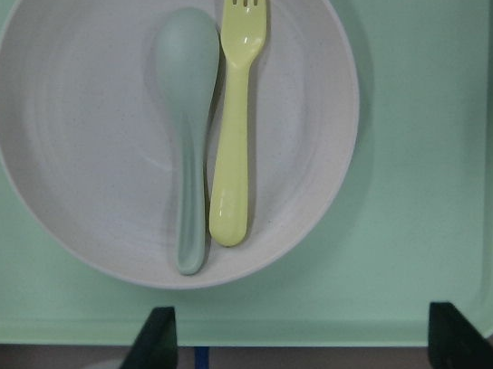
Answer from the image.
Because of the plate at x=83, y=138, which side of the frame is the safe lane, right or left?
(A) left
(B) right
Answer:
(B) right
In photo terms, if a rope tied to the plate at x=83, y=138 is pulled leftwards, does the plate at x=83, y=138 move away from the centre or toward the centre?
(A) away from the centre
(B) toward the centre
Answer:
(A) away from the centre
